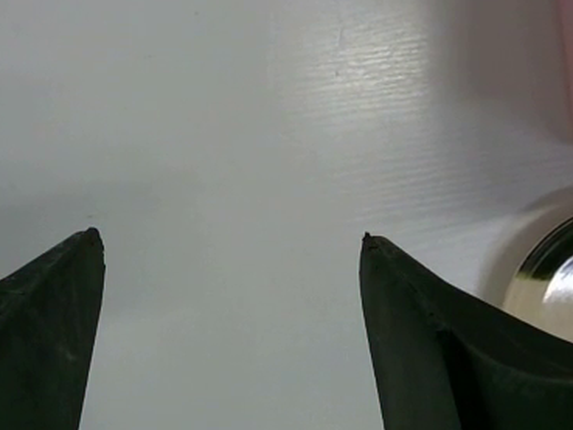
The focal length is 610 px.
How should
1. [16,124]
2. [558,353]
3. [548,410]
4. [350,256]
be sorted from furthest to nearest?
[350,256], [16,124], [558,353], [548,410]

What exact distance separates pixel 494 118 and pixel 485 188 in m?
0.041

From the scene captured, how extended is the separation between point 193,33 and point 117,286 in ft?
0.488

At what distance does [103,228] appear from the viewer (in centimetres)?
34.0

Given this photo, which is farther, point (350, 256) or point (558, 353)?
point (350, 256)

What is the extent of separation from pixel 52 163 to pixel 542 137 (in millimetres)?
282

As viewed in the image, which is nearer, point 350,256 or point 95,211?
point 95,211

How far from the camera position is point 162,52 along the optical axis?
0.324 metres

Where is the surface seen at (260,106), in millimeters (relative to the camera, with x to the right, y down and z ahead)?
(-15, -61, 336)

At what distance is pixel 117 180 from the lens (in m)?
0.335

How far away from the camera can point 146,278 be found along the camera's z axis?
34.9cm

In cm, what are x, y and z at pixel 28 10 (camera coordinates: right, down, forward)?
(-13.7, -10.9, 31.0)

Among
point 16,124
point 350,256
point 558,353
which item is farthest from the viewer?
point 350,256

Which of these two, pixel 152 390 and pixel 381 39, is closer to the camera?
pixel 381 39

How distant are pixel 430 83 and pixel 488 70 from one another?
34 millimetres

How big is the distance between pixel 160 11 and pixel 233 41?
0.139 ft

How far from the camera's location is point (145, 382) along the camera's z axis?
0.361 m

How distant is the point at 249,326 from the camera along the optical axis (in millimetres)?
362

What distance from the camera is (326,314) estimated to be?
366 millimetres

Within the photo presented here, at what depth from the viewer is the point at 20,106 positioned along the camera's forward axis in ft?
1.050

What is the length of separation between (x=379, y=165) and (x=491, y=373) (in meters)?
0.287

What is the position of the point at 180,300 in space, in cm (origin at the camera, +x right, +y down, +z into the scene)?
(-6.1, 4.9, 35.4)

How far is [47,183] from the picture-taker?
1.084 feet
